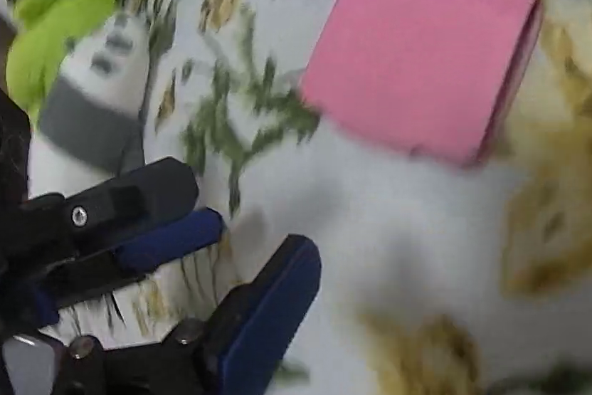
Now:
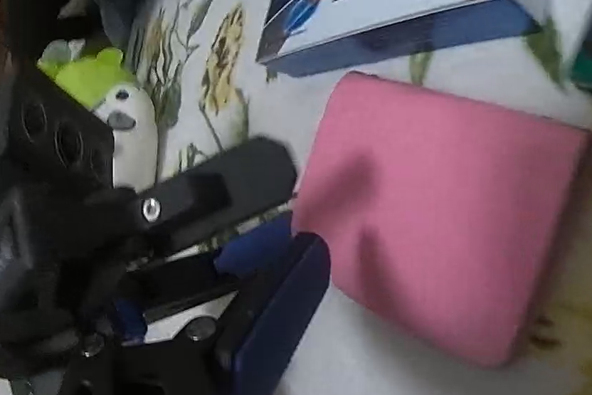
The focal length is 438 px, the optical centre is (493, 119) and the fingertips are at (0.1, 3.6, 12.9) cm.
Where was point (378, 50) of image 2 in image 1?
out of view
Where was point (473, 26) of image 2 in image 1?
out of view
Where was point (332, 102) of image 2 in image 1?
out of view
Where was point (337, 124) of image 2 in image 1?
[347, 8]
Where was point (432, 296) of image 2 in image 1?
[416, 116]
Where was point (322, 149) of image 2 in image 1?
[333, 27]
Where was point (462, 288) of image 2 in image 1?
[441, 105]
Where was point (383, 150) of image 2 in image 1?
[384, 21]
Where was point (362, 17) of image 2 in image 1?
out of view
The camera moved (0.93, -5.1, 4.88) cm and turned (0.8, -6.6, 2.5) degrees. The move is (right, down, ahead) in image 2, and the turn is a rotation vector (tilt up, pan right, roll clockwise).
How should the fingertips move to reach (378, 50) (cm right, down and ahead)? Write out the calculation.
Match in image 1: out of view, so can't triangulate
Depth ~ 16.0 cm
Right of the camera = (x - centre x) * depth / focal length = (378 - 493) * 16.0 / 438 = -4.2 cm
Down from the camera = (y - centre y) * depth / focal length = (50 - 119) * 16.0 / 438 = -2.5 cm
From the fingertips = (right, down, depth) - fingertips = (-4.2, -2.5, 16.0) - (0.1, 3.6, 12.9) = (-4.3, -6.1, 3.1) cm
Between the fingers? no
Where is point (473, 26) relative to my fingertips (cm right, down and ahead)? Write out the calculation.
Match in image 1: out of view, so can't triangulate
Depth ~ 13.4 cm
Right of the camera = (x - centre x) * depth / focal length = (473 - 493) * 13.4 / 438 = -0.6 cm
Down from the camera = (y - centre y) * depth / focal length = (26 - 119) * 13.4 / 438 = -2.8 cm
From the fingertips = (right, down, depth) - fingertips = (-0.6, -2.8, 13.4) - (0.1, 3.6, 12.9) = (-0.7, -6.4, 0.5) cm
Between the fingers? no
